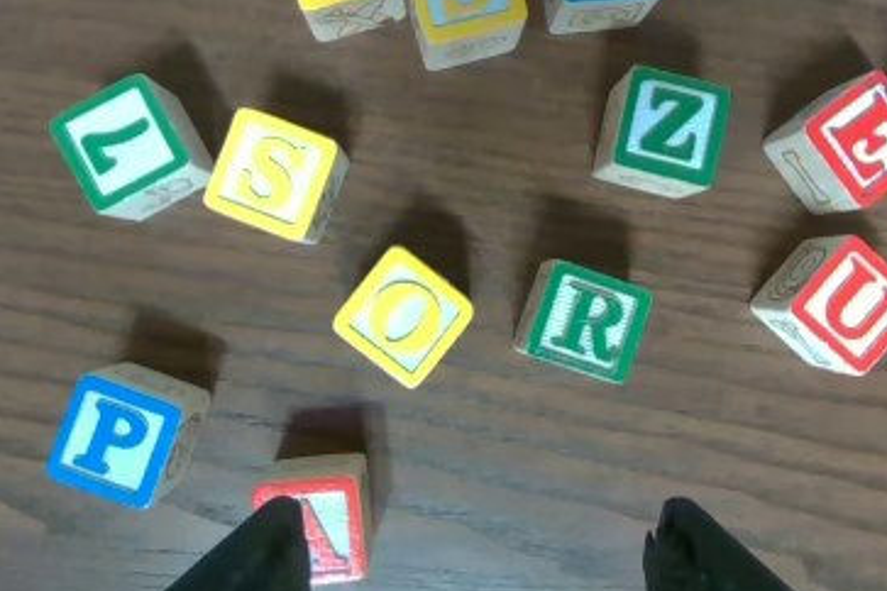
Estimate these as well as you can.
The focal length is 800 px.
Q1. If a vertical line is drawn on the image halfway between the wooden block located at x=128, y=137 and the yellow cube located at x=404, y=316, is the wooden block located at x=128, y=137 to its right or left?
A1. Left

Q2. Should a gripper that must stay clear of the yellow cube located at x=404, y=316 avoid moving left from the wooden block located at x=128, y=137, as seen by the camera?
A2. No

